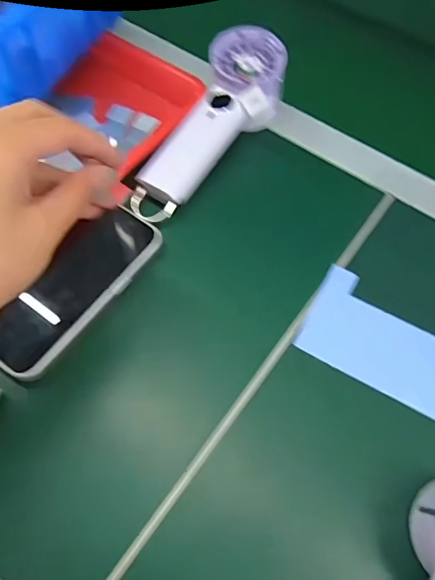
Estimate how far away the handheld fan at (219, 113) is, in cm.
39.4
